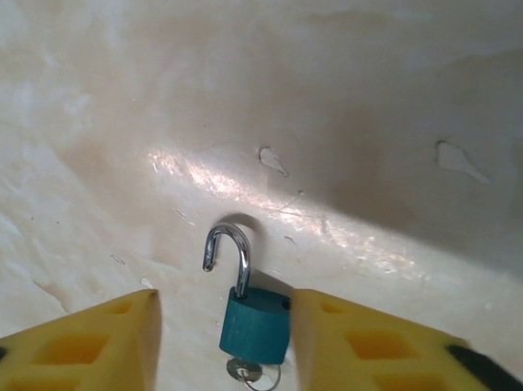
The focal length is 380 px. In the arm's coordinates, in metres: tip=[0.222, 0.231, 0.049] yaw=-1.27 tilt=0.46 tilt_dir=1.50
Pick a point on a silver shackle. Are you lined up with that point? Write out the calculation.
Silver shackle: pixel (245, 266)
Spot straight below the gripper: (275, 237)
Gap right in the picture ≈ -0.008 m
Gap up in the picture ≈ -0.009 m
Picture right, in the arm's axes = (cos(yaw), sin(yaw)) = (cos(-1.27), sin(-1.27)) = (0.296, -0.955)
Picture up, in the arm's axes = (-sin(yaw), cos(yaw)) = (0.955, 0.296)
Move = gap right · picture right + gap up · picture up = -0.008 · (0.296, -0.955) + (-0.009) · (0.955, 0.296) = (-0.011, 0.005) m
New position = tip + move = (0.222, 0.231) + (-0.011, 0.005) = (0.211, 0.236) m
Distance to move = √((-0.011)² + 0.005²) = 0.012 m
Lined up (within 0.02 m)? 0.012 < 0.02, so yes
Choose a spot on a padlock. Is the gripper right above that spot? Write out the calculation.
Padlock: pixel (254, 322)
Spot straight below the gripper: (275, 237)
Gap right in the picture ≈ -0.002 m
Gap up in the picture ≈ -0.028 m
Picture right, in the arm's axes = (cos(yaw), sin(yaw)) = (cos(-1.27), sin(-1.27)) = (0.296, -0.955)
Picture up, in the arm's axes = (-sin(yaw), cos(yaw)) = (0.955, 0.296)
Move = gap right · picture right + gap up · picture up = -0.002 · (0.296, -0.955) + (-0.028) · (0.955, 0.296) = (-0.027, -0.006) m
New position = tip + move = (0.222, 0.231) + (-0.027, -0.006) = (0.195, 0.225) m
Distance to move = √((-0.027)² + (-0.006)²) = 0.028 m
Lined up (within 0.02 m)? 0.028 ≥ 0.02, so no
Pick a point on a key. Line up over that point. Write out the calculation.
Key: pixel (245, 373)
Spot straight below the gripper: (275, 237)
Gap right in the picture ≈ -0.009 m
Gap up in the picture ≈ -0.058 m
Picture right, in the arm's axes = (cos(yaw), sin(yaw)) = (cos(-1.27), sin(-1.27)) = (0.296, -0.955)
Picture up, in the arm's axes = (-sin(yaw), cos(yaw)) = (0.955, 0.296)
Move = gap right · picture right + gap up · picture up = -0.009 · (0.296, -0.955) + (-0.058) · (0.955, 0.296) = (-0.058, -0.009) m
New position = tip + move = (0.222, 0.231) + (-0.058, -0.009) = (0.164, 0.222) m
Distance to move = √((-0.058)² + (-0.009)²) = 0.059 m
Already lined up (within 0.02 m)? 0.059 ≥ 0.02, so no
